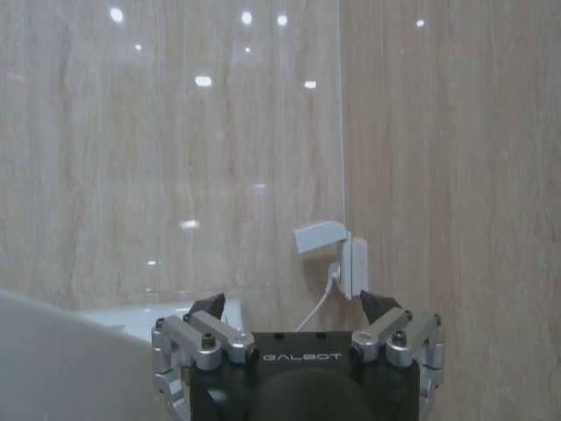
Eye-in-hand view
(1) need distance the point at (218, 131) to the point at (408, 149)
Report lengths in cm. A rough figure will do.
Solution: About 47 cm
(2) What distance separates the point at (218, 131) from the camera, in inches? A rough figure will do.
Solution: About 29 in
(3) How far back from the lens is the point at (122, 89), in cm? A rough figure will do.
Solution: About 71 cm
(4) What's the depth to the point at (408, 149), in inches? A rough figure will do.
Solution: About 17 in
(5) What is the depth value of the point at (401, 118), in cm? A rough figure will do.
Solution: About 45 cm
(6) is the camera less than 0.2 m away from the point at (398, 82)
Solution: No
